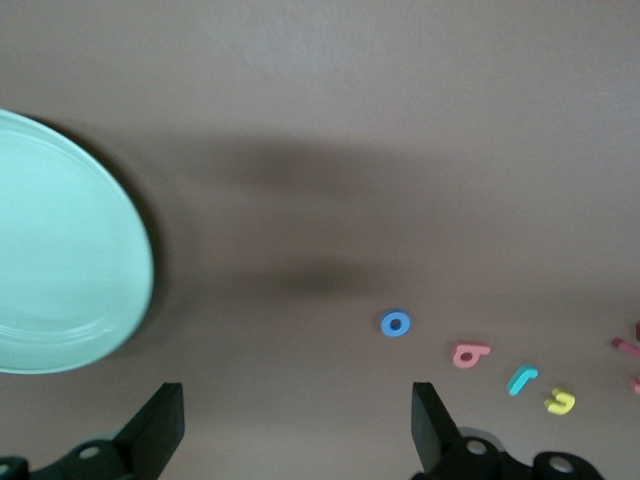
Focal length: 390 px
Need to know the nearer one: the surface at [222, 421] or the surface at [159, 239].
surface at [159, 239]
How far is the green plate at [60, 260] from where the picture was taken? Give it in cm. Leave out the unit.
29.6
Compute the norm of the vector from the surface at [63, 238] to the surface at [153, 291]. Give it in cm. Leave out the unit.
7.6
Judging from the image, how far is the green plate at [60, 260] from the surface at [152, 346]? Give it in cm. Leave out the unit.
10.1
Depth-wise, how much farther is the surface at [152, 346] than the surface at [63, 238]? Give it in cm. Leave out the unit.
4.5
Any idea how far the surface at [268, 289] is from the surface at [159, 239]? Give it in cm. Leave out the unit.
9.4
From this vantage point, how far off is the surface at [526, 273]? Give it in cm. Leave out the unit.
33.6
